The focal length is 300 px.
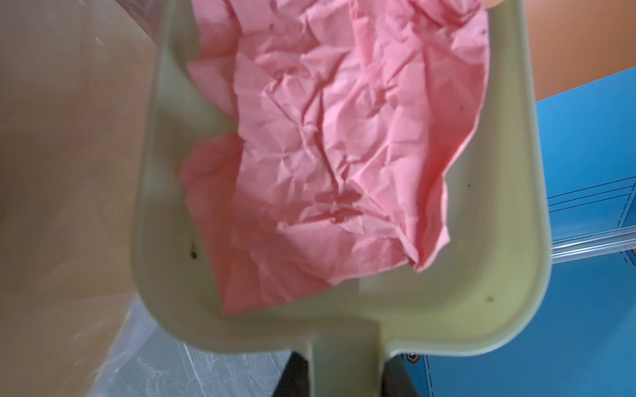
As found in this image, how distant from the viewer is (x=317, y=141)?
7.7cm

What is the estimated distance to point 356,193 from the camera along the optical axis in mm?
78

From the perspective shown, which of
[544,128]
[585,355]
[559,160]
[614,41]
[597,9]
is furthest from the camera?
[585,355]

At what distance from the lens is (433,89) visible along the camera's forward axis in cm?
7.8

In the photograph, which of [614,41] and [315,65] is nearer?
[315,65]

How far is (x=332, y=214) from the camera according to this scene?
79 mm

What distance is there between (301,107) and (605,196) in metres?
0.907

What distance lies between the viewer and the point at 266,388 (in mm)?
534

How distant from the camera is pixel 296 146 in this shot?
7.7 centimetres

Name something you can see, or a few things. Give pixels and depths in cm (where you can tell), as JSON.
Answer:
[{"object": "pale green dustpan", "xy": [503, 245]}, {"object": "crumpled pink paper scrap", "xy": [335, 109], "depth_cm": 7.4}]

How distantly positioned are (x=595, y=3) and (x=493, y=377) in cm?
86.9

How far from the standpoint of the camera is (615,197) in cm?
65.3

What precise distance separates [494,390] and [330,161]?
3.332 feet

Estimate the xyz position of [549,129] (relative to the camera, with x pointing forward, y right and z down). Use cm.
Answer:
(50.4, 43.0, -12.0)

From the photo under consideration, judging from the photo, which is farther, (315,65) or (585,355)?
(585,355)

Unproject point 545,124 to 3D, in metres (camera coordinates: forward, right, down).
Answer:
(0.495, 0.414, -0.127)

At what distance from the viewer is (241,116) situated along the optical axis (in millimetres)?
76

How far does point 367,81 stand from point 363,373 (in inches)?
2.76
